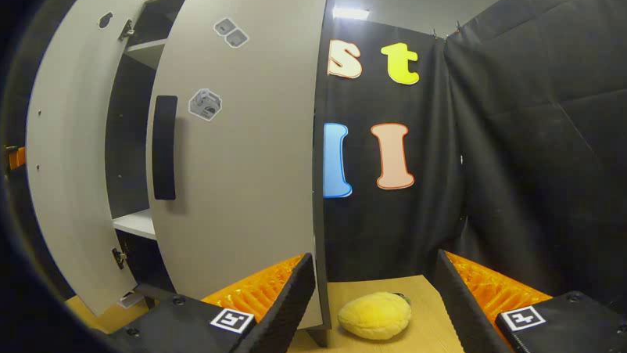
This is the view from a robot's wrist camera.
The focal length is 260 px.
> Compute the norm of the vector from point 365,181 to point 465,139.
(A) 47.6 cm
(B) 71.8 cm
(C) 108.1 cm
(A)
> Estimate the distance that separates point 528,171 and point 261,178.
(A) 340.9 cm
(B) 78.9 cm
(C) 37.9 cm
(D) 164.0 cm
(B)
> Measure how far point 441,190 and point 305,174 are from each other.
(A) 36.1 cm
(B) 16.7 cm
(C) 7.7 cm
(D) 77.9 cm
(D)
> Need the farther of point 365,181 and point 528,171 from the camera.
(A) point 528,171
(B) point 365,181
(B)
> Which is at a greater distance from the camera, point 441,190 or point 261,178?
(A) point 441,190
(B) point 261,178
(A)
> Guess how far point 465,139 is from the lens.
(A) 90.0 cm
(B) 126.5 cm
(A)
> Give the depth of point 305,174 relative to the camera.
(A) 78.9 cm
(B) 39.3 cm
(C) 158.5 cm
(B)
